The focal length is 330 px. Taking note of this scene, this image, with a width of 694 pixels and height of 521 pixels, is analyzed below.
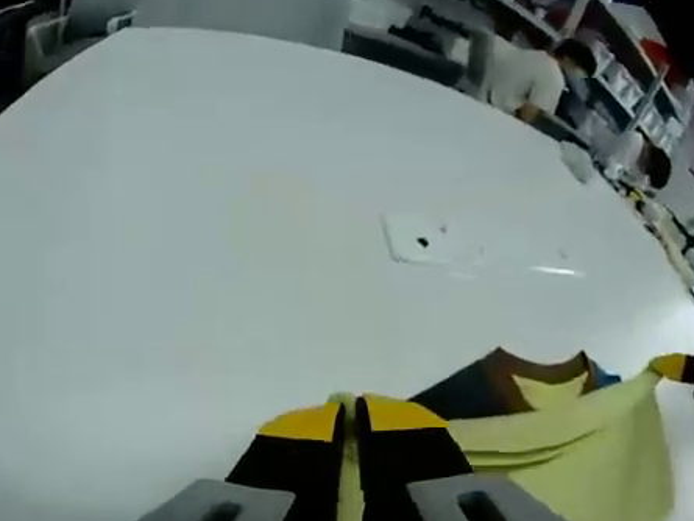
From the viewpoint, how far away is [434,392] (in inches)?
7.15

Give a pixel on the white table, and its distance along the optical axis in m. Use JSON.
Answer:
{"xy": [183, 239], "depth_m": 0.195}

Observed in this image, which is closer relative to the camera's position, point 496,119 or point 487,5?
point 496,119

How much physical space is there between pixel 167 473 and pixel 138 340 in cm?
7.0

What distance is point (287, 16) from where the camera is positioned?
0.640m

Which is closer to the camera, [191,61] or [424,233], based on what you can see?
[424,233]

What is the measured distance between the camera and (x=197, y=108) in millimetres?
304

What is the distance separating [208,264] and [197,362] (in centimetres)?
6.5

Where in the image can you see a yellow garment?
[588, 446]

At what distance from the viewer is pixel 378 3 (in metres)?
1.383

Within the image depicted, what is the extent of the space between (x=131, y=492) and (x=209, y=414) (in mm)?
58

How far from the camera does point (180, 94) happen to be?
12.52 inches

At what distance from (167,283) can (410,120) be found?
0.419 meters

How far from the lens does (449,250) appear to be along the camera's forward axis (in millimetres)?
279

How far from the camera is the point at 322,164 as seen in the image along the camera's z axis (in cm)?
30.0

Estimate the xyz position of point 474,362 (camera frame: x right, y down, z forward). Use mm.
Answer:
(87, 69, 204)

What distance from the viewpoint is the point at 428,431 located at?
0.277ft

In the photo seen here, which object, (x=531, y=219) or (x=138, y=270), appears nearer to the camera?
(x=138, y=270)

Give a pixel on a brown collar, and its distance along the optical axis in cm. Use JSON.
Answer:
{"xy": [532, 370], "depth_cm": 21.4}

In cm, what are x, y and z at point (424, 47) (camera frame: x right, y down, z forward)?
(47.5, -124.7, 162.1)
